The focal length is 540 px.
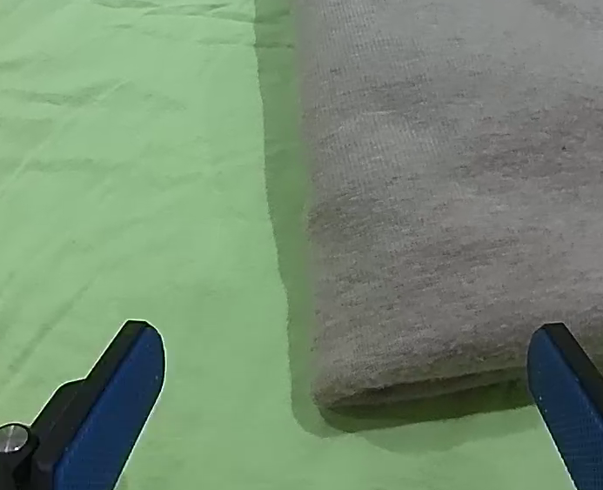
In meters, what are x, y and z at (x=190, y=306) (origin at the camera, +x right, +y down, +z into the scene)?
(-0.045, 0.026, 0.216)

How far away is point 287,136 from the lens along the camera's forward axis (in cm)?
26.3

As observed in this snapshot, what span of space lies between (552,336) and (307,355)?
4.43 inches

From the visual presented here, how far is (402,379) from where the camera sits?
0.169 metres

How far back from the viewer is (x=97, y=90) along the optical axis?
0.945ft

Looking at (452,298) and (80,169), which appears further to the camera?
(80,169)

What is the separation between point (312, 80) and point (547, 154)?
0.106 metres

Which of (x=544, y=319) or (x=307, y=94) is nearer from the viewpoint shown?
(x=544, y=319)

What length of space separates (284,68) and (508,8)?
0.418 ft

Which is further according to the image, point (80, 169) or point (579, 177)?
point (80, 169)

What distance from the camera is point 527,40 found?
21.7 cm

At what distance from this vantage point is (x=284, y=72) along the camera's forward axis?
0.289 metres

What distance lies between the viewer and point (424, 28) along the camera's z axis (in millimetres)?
224

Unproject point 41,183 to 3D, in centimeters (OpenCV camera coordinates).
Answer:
(-13.4, -2.8, 25.3)

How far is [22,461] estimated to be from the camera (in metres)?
0.074

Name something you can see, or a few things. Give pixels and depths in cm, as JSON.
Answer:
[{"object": "green sheet", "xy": [9, 137], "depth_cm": 27.0}]

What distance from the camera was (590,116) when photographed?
0.192 metres

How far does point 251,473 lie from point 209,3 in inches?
11.39
